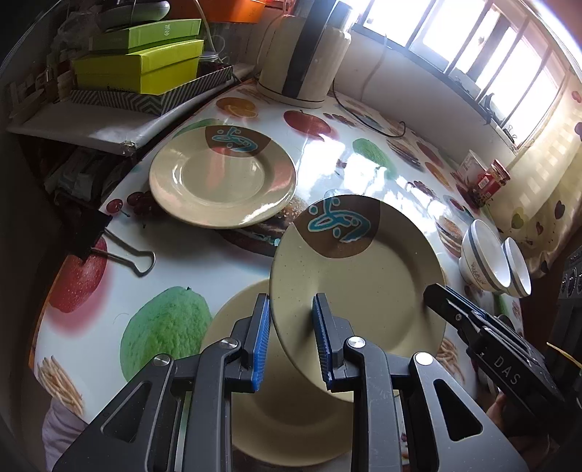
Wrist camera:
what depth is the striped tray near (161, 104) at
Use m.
The striped tray near (161, 104) sits about 0.238 metres away.
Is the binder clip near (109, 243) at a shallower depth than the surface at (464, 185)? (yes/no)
yes
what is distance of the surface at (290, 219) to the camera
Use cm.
Its depth is about 21.4 centimetres.
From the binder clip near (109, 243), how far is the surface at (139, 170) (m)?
Estimated: 0.092 metres.
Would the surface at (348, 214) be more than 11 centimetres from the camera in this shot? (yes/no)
yes
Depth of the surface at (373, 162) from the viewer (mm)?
About 327 millimetres from the camera.
